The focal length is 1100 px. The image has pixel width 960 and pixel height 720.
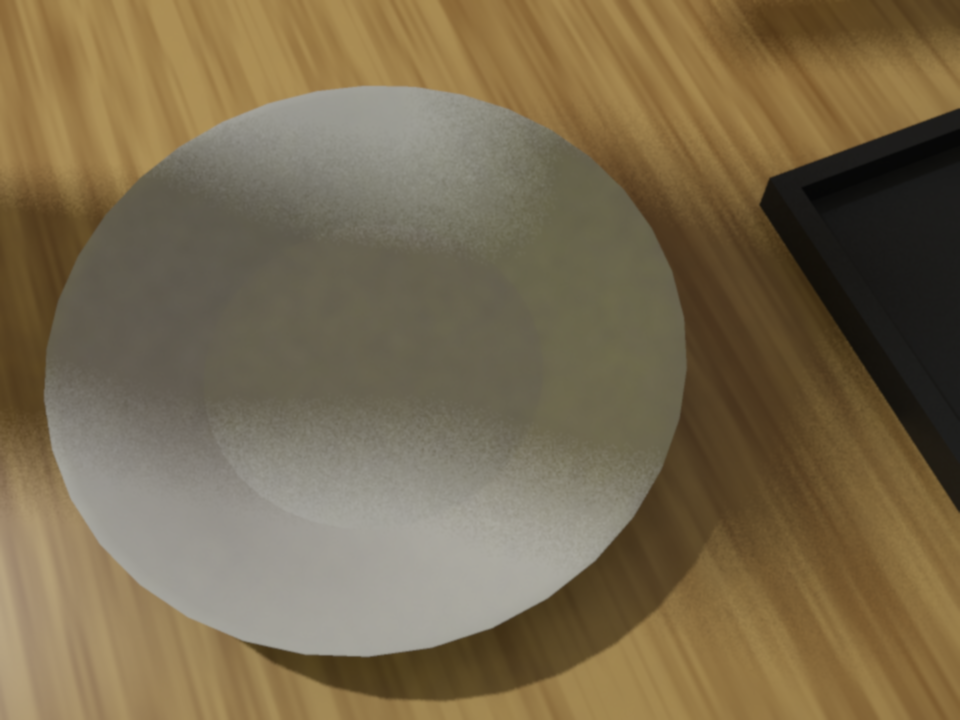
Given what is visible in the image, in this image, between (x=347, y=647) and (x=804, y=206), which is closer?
(x=347, y=647)

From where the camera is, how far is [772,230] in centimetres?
32.4

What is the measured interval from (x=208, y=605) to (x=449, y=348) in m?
0.095

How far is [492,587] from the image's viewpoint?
0.257 m

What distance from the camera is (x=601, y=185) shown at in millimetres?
305

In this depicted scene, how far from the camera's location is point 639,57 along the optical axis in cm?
35.5

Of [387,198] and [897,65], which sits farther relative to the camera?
[897,65]

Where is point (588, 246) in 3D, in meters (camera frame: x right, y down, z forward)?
(0.030, -0.031, 0.304)

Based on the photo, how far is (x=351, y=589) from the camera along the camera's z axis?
0.862 feet

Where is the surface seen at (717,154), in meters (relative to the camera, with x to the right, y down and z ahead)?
(0.073, -0.063, 0.337)

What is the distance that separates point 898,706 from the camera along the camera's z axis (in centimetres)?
26.3

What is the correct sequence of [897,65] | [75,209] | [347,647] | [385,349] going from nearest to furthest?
[347,647] → [385,349] → [75,209] → [897,65]

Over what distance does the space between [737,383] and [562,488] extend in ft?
0.205

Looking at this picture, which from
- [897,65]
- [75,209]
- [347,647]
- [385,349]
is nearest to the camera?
[347,647]

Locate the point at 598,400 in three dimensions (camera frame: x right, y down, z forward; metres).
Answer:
(0.031, 0.011, 0.287)

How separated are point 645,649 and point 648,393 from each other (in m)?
0.063

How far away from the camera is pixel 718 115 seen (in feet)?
1.128

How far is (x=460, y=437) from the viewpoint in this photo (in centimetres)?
29.1

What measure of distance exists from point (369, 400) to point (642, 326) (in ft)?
0.247

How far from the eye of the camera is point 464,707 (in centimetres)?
26.4

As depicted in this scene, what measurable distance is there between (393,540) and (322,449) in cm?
3.2

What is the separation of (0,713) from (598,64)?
0.253 m

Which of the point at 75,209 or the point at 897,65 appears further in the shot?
the point at 897,65
